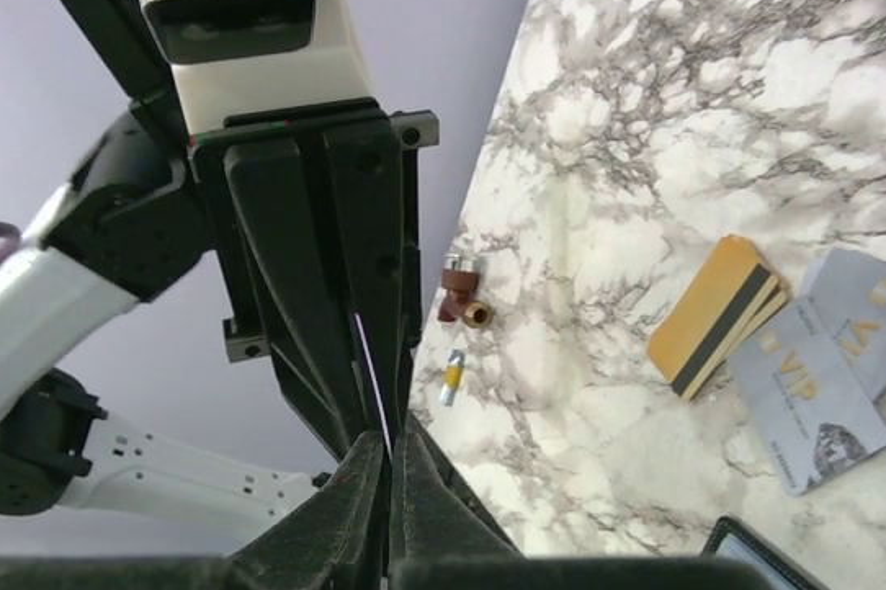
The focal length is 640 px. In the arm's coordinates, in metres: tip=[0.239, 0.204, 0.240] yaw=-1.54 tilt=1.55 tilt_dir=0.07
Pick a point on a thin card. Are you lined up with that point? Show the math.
Thin card: at (816, 420)
Spot straight below the gripper: right of the image
Error right in the image ≈ -0.029 m
Error up in the image ≈ 0.079 m
Image right, in the arm's axes = (cos(yaw), sin(yaw)) = (cos(-1.54), sin(-1.54)) = (0.031, -1.000)
Image up, in the arm's axes = (-sin(yaw), cos(yaw)) = (1.000, 0.031)
Move = error right * image right + error up * image up = -0.029 * (0.031, -1.000) + 0.079 * (1.000, 0.031) = (0.078, 0.031) m
Goal = tip + move = (0.239, 0.204) + (0.078, 0.031) = (0.317, 0.235) m
Distance to move = sqrt(0.078^2 + 0.031^2) = 0.084 m
Lined up (within 0.02 m)? 0.084 >= 0.02, so no
